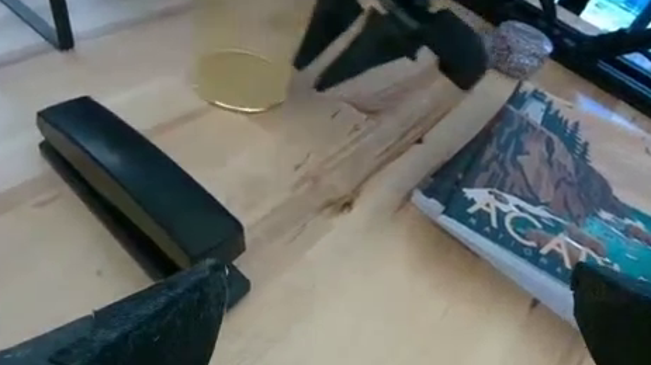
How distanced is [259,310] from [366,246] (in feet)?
0.28

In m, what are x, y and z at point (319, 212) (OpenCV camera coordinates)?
(-0.004, 0.021, 0.311)

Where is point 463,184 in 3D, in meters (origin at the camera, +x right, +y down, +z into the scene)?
(0.095, 0.002, 0.310)

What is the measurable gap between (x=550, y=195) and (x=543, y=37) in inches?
9.71

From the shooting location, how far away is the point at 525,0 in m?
0.59

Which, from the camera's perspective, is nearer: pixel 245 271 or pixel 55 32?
pixel 245 271

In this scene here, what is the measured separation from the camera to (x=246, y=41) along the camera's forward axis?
317 millimetres

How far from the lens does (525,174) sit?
33.0 cm

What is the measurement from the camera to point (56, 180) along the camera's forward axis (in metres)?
0.28

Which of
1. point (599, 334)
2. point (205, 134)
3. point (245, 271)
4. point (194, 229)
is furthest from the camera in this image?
point (205, 134)

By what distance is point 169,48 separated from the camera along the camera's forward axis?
1.279 ft

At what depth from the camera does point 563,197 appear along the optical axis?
1.055 feet

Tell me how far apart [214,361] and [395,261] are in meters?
0.13

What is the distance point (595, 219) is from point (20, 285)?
35.5 centimetres

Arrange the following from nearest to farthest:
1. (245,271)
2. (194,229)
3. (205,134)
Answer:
(194,229) → (245,271) → (205,134)

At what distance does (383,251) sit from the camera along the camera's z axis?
0.985 feet

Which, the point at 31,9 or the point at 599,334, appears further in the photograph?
the point at 31,9

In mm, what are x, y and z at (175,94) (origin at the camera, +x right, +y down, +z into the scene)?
(-114, -67, 354)

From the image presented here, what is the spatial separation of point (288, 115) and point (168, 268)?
0.554 ft

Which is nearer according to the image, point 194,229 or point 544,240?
point 194,229

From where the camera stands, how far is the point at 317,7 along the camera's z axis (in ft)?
1.11

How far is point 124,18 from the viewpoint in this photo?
401 millimetres

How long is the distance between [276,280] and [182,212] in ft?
0.25
